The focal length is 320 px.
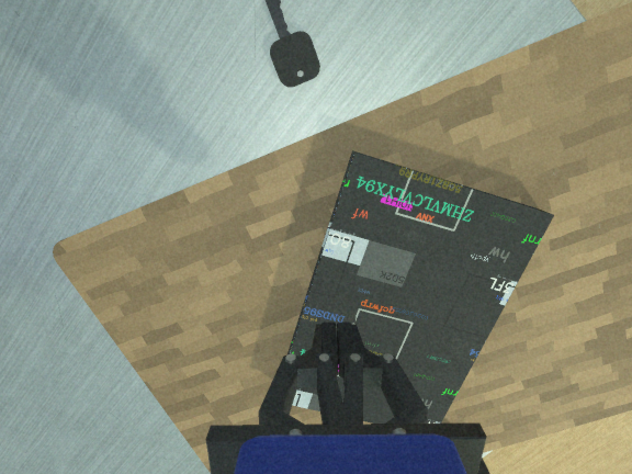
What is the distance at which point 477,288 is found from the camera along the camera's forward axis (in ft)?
0.733

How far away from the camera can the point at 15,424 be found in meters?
0.294

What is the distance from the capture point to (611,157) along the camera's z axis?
0.208m

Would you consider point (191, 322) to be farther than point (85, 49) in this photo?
Yes

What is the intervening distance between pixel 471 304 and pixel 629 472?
2078 mm

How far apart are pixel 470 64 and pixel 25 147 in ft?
0.940

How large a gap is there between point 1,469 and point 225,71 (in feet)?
1.353

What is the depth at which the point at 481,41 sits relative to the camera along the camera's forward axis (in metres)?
0.188

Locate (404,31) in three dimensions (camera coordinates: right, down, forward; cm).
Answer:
(5.2, -12.1, 18.7)

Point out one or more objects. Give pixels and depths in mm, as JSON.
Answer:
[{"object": "key", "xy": [291, 48], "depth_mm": 188}, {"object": "book", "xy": [416, 275], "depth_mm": 221}]

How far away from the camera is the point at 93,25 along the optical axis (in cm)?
19.0

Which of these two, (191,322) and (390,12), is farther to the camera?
(191,322)

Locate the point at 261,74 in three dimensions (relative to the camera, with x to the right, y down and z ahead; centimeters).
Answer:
(-3.3, -9.9, 19.6)

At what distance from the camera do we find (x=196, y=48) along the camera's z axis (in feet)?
0.632

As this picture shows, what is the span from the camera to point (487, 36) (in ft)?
0.613

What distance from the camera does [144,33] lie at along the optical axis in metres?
0.191

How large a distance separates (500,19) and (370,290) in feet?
0.604
